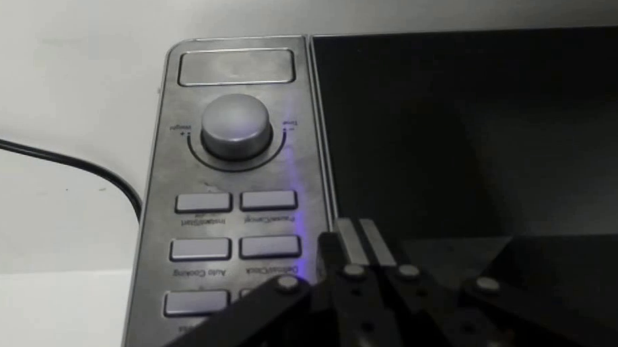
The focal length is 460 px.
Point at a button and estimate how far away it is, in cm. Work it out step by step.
Position in the image: (260, 247)
Edges: (240, 248), (299, 245)
Apparent size = sqrt((299 - 240)^2 + (248 - 245)^2) = 59 px
Real size: about 2.3 cm
Distance from the camera = focal length * real size / apparent size = 460 * 2.3 / 59 = 17.9 cm
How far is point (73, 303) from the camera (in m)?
0.492
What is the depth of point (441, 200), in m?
0.192
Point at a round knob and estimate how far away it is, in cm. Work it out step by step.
Position in the image: (236, 128)
Edges: (202, 127), (270, 127)
Apparent size = 270 - 202 = 68 px
Real size: about 3.0 cm
Distance from the camera = focal length * real size / apparent size = 460 * 3.0 / 68 = 20.3 cm
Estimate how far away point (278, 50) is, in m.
0.248
